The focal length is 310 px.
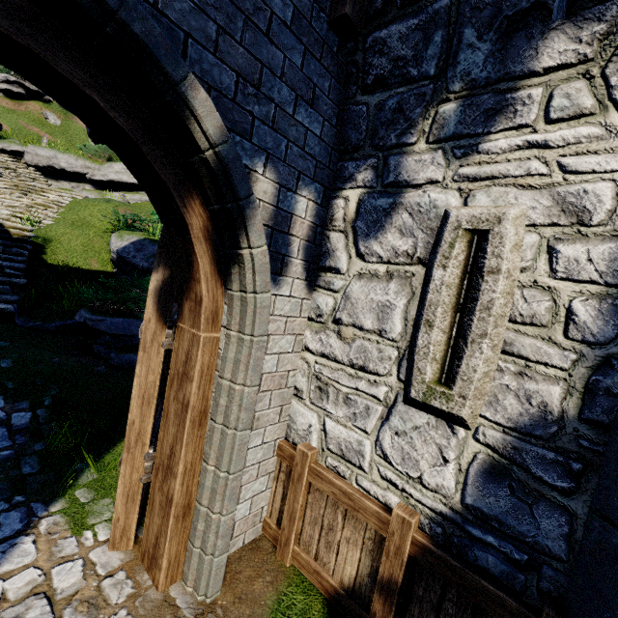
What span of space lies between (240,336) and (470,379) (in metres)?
1.68

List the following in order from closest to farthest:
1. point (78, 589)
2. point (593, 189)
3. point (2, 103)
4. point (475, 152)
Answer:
1. point (593, 189)
2. point (475, 152)
3. point (78, 589)
4. point (2, 103)

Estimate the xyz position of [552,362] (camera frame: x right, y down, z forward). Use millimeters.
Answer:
(1494, 328, 1894)

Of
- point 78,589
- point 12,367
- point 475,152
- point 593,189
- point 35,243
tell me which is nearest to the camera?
point 593,189

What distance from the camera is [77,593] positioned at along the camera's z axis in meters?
2.41

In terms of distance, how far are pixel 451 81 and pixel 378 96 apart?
0.64 m

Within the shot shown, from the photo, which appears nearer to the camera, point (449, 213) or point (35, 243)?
point (449, 213)

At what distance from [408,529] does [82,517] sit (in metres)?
3.14

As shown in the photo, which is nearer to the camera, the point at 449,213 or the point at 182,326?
the point at 449,213

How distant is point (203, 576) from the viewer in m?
2.51

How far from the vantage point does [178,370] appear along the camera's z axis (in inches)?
101

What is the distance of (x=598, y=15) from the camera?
71.2 inches

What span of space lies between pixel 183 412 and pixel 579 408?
2666mm

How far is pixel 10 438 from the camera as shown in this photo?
13.1ft

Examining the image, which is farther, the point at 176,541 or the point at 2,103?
the point at 2,103

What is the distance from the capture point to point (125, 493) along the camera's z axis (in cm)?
272

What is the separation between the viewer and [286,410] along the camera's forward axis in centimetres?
321

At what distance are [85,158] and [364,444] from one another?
21762mm

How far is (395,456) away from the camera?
8.16ft

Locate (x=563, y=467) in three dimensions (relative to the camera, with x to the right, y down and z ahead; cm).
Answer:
(151, 94, 183)

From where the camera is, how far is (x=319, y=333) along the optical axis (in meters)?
3.07

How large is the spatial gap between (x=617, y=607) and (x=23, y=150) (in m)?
25.3

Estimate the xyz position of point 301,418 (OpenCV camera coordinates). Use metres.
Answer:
(-0.07, 1.11, 3.14)
